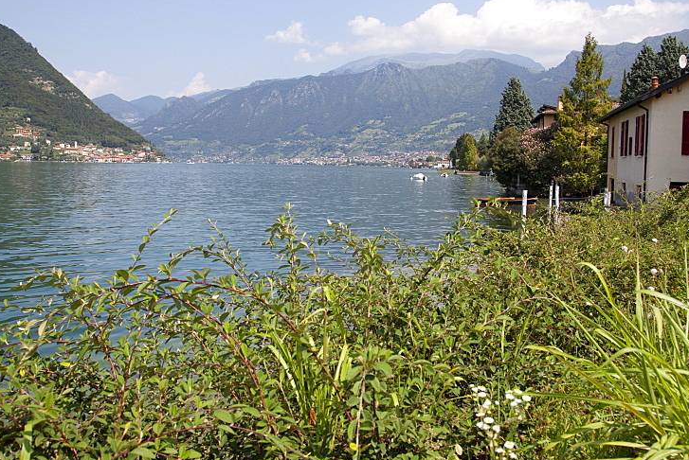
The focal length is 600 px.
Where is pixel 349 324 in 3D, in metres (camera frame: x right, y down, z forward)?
(0.03, 0.53, 3.43)

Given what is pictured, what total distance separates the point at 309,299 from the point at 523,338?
1332 mm

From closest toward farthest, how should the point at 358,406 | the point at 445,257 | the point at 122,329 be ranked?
the point at 358,406, the point at 445,257, the point at 122,329

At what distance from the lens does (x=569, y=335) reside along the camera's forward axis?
366cm

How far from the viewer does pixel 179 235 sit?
26.3 m

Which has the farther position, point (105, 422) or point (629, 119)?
point (629, 119)

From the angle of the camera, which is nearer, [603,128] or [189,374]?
[189,374]

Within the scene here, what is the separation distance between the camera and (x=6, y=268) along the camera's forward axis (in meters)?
18.6

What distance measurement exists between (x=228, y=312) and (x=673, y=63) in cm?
6447

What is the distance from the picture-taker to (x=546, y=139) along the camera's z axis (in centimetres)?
4265

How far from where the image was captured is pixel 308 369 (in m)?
2.75

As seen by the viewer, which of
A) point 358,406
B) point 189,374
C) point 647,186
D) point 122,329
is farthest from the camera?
point 647,186

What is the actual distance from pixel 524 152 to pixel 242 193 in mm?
30179

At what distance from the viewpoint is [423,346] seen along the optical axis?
3231 mm

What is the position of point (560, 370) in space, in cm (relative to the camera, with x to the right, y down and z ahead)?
(131, 85, 361)

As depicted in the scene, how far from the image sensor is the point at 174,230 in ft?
92.8

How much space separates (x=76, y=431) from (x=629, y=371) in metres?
2.36

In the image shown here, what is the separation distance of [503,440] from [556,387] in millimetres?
581

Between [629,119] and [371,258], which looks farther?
[629,119]

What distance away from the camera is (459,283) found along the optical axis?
12.6ft

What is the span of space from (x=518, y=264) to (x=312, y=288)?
5.32 ft

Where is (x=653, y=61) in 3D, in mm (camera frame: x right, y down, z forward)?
(30965, -16945, 58775)

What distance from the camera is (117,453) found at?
2138 mm
